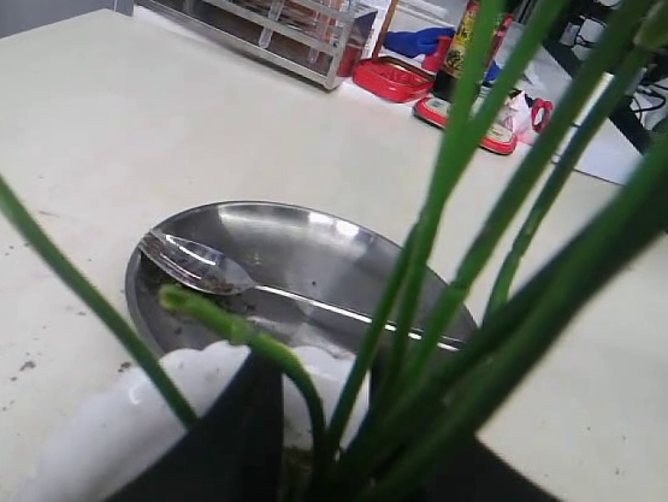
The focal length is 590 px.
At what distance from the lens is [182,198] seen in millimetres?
415

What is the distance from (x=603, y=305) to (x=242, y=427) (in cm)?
46.1

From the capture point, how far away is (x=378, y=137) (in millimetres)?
648

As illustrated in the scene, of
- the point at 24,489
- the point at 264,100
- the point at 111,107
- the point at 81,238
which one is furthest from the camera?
the point at 264,100

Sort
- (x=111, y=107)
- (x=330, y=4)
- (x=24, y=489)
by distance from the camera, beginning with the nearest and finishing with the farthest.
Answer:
(x=24, y=489) → (x=111, y=107) → (x=330, y=4)

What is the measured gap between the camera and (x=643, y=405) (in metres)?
0.386

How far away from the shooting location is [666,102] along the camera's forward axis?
1458mm

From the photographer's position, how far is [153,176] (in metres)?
0.427

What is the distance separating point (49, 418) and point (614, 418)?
31.0 centimetres

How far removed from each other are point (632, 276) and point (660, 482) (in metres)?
0.262

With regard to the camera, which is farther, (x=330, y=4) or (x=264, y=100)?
(x=330, y=4)

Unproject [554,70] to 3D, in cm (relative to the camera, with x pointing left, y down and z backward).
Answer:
(-53.4, -43.9, -145.6)

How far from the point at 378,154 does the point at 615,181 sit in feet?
1.211

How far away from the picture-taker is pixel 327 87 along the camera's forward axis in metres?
0.718

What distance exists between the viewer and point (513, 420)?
0.334m

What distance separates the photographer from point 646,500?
31.7 centimetres

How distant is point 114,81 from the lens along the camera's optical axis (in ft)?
1.794

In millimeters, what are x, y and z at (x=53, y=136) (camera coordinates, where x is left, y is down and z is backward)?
(205, -83, -429)

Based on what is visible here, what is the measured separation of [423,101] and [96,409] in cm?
68.0

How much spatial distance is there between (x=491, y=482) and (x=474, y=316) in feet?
1.137

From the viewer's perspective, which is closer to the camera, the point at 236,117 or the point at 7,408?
the point at 7,408

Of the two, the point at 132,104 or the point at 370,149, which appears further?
the point at 370,149

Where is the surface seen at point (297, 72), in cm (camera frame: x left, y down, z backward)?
(4.4, -21.9, -72.3)
